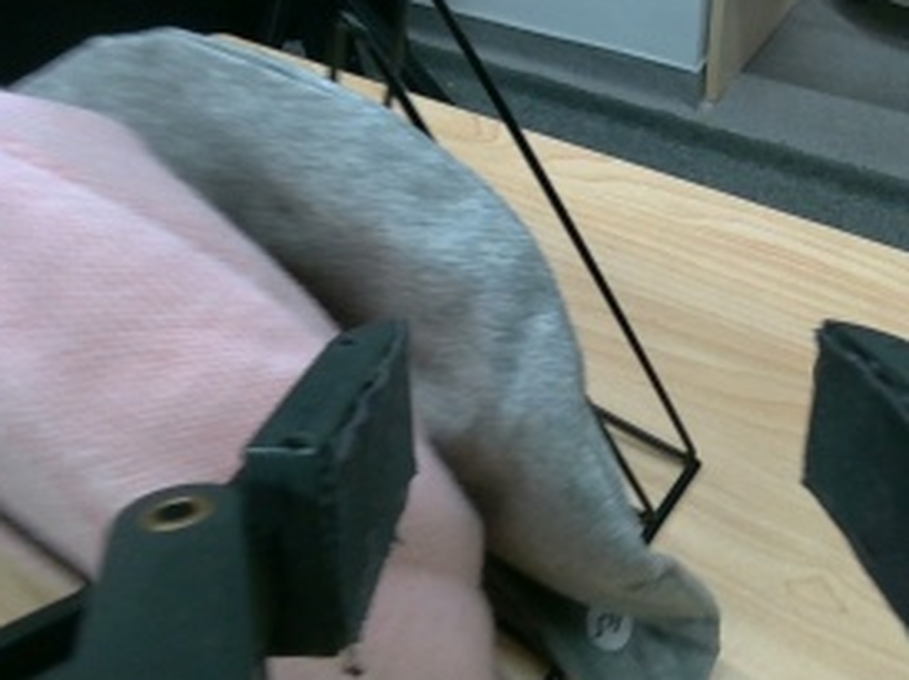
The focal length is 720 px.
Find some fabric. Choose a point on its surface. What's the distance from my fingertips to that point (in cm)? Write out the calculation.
Where the fingertips would meet: at (606, 366), depth ≈ 11.2 cm
Fabric: at (376, 217), depth ≈ 15.4 cm
Ahead = object depth − fingertip depth = 15.4 − 11.2 = 4.2 cm
Right of the fingertips ≈ -4.6 cm
Down from the fingertips ≈ -2.9 cm
Total distance = √(ahead² + right² + down²) = √(4.2² + (-4.6)² + (-2.9)²) = 6.9 cm
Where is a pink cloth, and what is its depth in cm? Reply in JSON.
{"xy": [84, 340], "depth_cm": 9.4}
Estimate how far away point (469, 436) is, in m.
0.162
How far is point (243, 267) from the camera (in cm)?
12.4
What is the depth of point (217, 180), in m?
0.161
